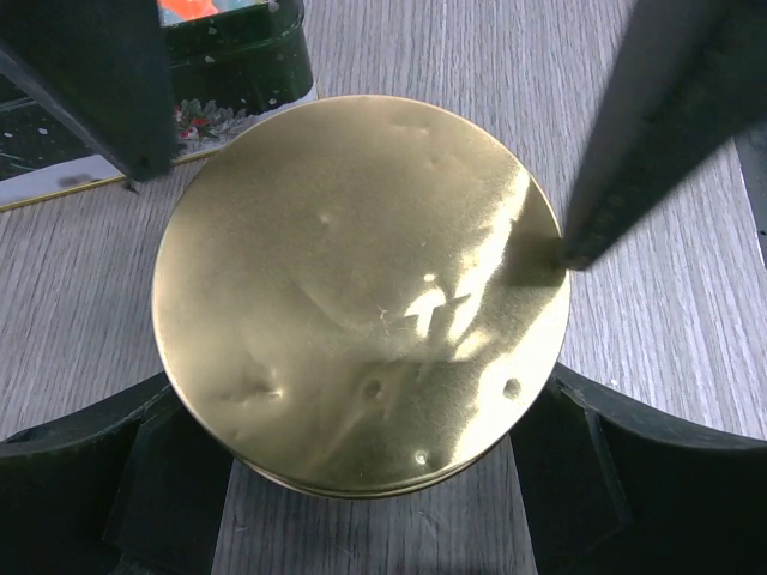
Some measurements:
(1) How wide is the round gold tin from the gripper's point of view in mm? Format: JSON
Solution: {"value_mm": 81}
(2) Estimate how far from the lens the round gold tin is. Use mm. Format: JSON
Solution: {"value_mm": 90}
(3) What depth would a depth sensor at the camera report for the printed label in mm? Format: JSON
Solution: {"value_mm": 153}
